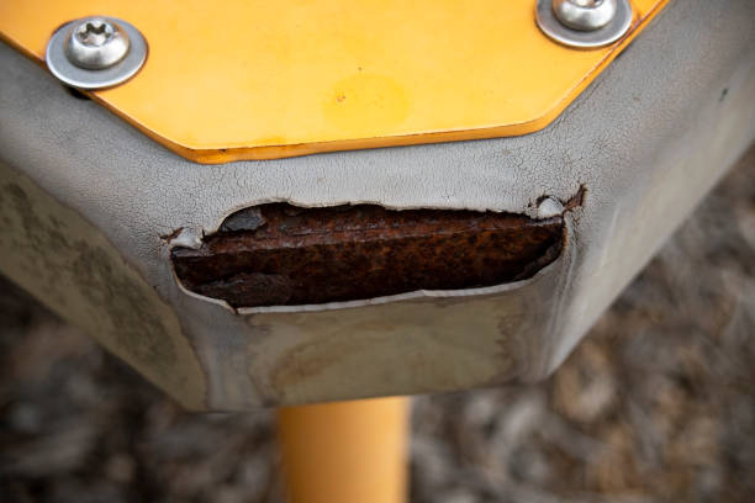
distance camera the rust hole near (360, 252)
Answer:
Around 28.9 cm.
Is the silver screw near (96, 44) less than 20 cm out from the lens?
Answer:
No.
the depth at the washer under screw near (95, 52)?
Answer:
Around 30.1 cm.
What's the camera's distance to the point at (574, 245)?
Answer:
Around 29.6 cm.
